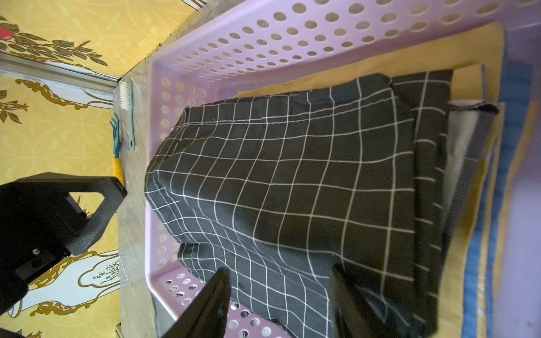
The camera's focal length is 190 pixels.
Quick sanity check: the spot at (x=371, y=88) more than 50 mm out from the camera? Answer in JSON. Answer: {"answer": true}
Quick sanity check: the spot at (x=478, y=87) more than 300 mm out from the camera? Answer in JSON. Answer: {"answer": false}
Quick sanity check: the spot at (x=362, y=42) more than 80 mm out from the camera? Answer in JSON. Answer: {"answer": true}
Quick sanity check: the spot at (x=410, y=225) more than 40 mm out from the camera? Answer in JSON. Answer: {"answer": true}
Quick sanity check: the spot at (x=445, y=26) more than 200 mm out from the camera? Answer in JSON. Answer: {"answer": false}
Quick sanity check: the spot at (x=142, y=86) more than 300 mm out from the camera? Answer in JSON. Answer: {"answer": true}
